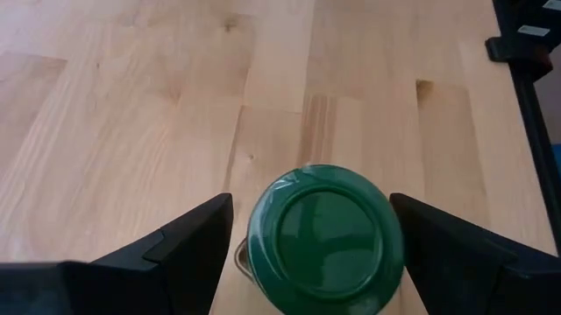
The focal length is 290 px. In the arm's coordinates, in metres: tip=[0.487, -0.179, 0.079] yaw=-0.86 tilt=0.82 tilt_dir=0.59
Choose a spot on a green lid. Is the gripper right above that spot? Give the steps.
Green lid: pixel (326, 243)
Where the gripper would land: (309, 209)
Gap right in the image ≈ 0.000 m
Gap up in the image ≈ -0.017 m
Image right, in the arm's axes = (cos(yaw), sin(yaw)) = (cos(-0.86), sin(-0.86)) = (0.652, -0.758)
Image up, in the arm's axes = (-sin(yaw), cos(yaw)) = (0.758, 0.652)
Move = gap right × image right + gap up × image up = 0.000 × (0.652, -0.758) + (-0.017) × (0.758, 0.652) = (-0.013, -0.011) m
New position = tip + move = (0.487, -0.179) + (-0.013, -0.011) = (0.474, -0.190) m
Length of the move = √((-0.013)² + (-0.011)²) = 0.017 m
Lined up (within 0.02 m)? 0.017 < 0.02, so yes
